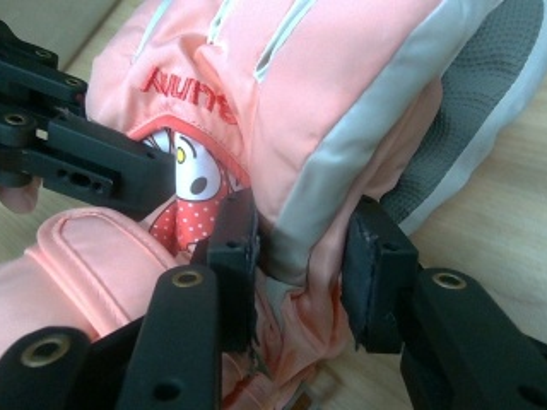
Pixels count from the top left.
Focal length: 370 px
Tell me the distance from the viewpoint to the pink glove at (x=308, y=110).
3.0 in
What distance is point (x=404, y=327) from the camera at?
2.9 in
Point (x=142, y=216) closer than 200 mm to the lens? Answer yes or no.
yes
